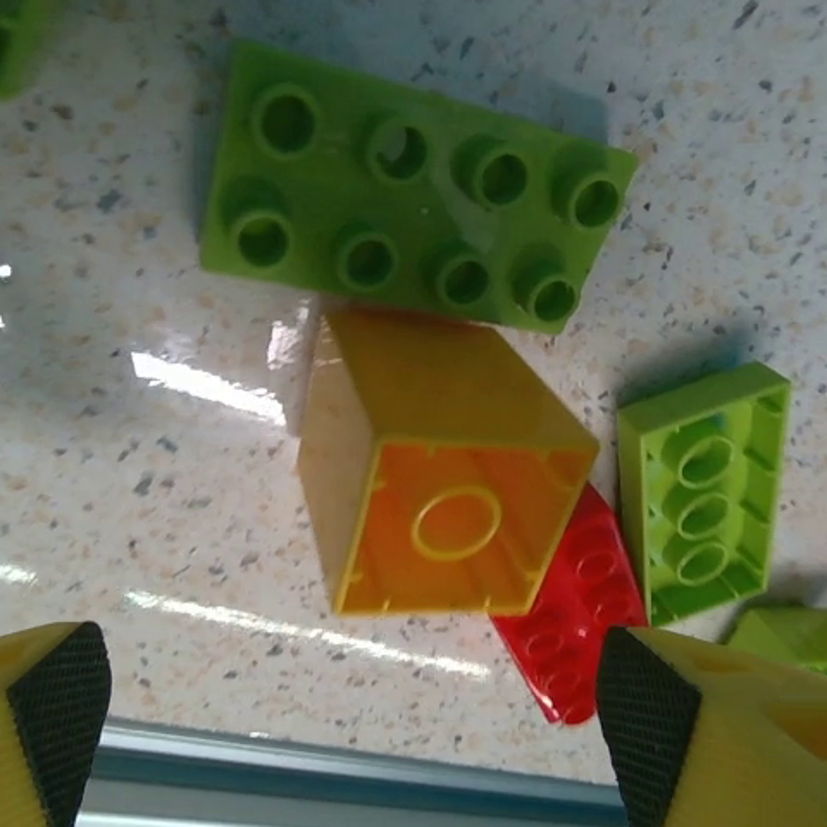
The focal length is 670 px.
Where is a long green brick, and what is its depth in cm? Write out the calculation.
Position in the image: (364, 188)
Opposite edges: (395, 305), (437, 94)
Size in pixels = √((437 − 395)² + (305 − 94)²) = 215 px
Physical size ≈ 3.1 cm
Distance = focal length × physical size ÷ size in pixels = 670 × 3.1 ÷ 215 = 9.7 cm
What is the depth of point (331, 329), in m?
0.105
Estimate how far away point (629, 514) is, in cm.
14.8
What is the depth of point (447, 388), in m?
0.094
